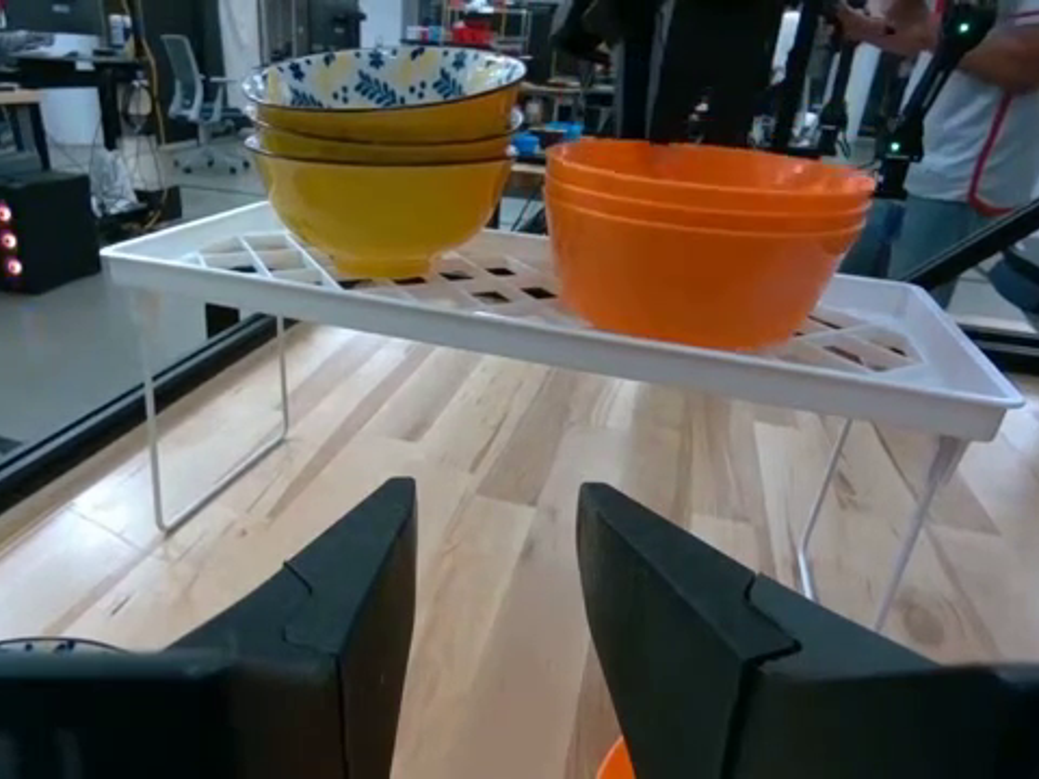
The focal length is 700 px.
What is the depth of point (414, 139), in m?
0.267
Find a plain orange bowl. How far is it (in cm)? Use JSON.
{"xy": [704, 288], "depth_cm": 23.6}
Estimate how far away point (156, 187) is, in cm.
394.1
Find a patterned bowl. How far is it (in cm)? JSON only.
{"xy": [401, 76], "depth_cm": 31.2}
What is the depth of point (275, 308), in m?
0.288
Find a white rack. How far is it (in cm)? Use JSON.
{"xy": [910, 353], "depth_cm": 26.9}
